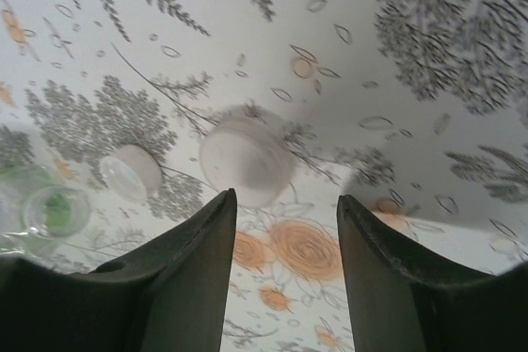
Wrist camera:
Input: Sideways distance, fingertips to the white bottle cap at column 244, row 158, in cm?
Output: left by 1.8 centimetres
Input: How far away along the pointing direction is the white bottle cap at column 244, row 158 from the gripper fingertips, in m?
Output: 0.015 metres
